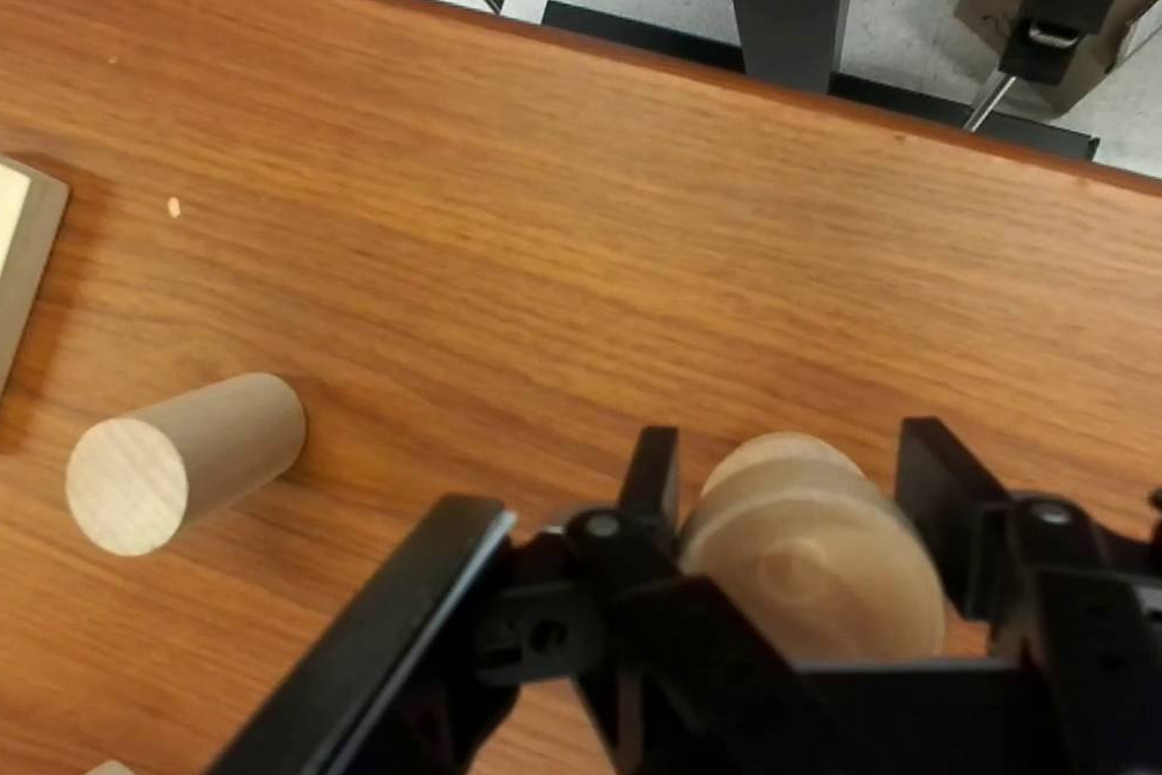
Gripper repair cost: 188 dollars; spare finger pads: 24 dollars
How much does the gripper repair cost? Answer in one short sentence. The gripper repair costs 188 dollars.
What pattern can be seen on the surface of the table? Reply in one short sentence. The table has a streaky wood grain pattern.
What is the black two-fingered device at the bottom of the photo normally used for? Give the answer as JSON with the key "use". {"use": "gripping and picking up objects"}
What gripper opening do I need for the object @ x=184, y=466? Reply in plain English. About 30 millimetres.
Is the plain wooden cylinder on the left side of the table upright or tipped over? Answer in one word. Upright
